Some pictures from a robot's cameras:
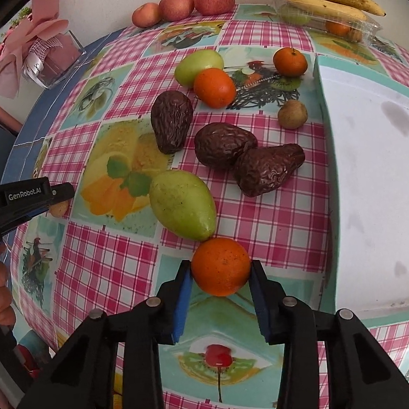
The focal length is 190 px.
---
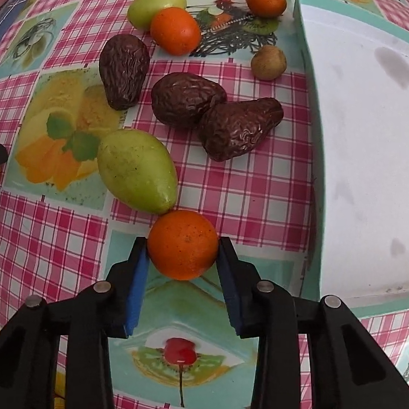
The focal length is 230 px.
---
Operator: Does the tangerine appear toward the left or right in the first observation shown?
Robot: right
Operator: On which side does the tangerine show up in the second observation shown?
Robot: right
